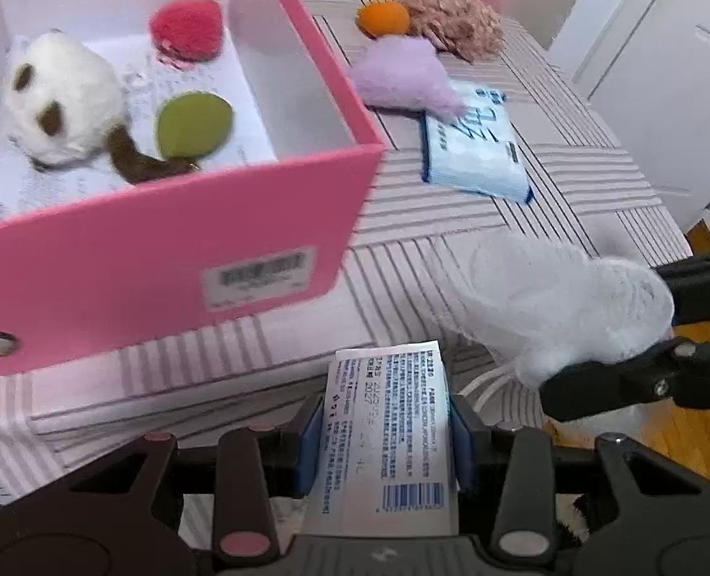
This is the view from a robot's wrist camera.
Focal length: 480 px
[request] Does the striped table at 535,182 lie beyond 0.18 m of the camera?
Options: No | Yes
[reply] Yes
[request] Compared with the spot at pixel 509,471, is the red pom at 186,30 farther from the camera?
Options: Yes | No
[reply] Yes
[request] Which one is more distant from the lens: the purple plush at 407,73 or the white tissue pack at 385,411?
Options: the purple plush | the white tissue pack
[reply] the purple plush
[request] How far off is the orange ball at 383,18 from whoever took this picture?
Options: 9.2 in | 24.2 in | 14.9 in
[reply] 14.9 in
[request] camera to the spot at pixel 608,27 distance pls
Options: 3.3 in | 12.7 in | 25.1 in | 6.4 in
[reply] 25.1 in
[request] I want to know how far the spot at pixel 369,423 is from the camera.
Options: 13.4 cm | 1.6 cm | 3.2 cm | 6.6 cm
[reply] 13.4 cm
